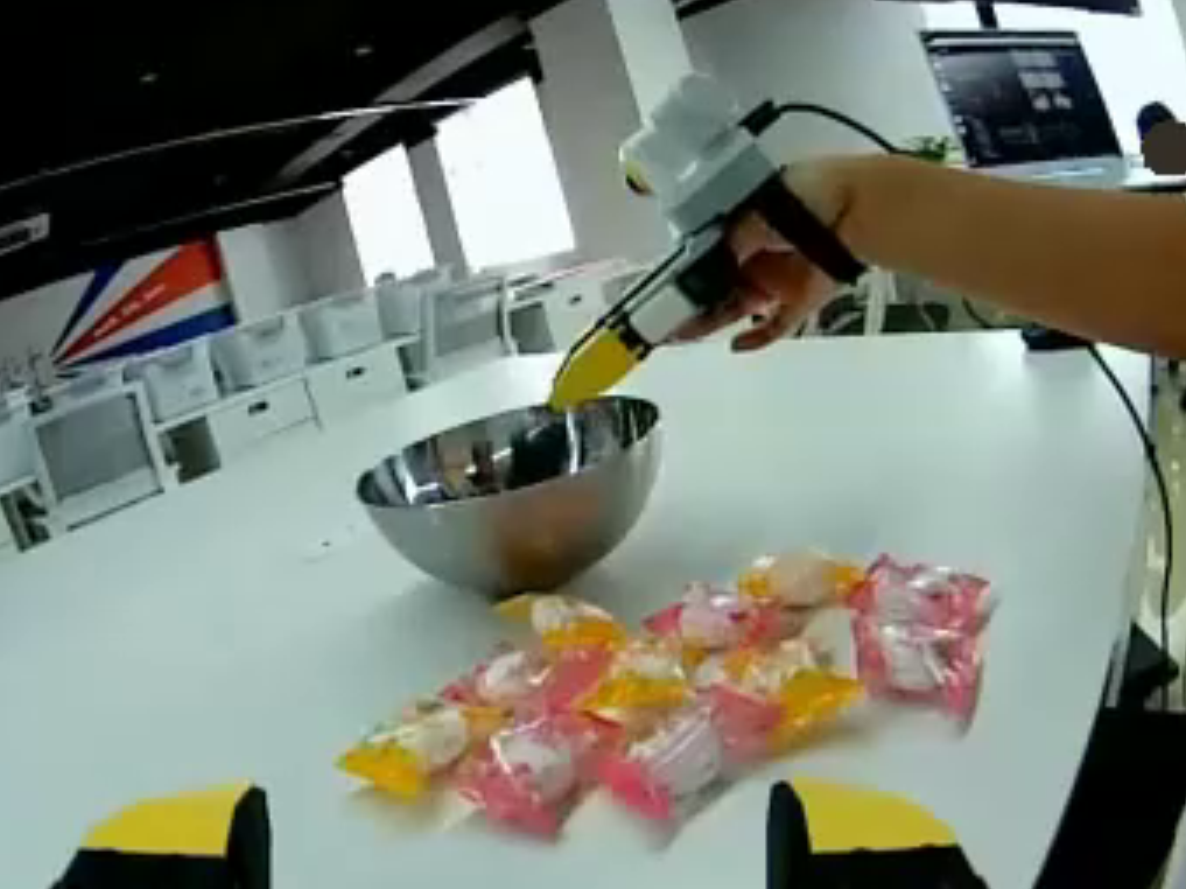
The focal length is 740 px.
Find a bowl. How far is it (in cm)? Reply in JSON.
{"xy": [512, 498], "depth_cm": 37.8}
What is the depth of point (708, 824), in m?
0.23
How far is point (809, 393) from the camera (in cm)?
73.0
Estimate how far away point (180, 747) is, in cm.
36.5
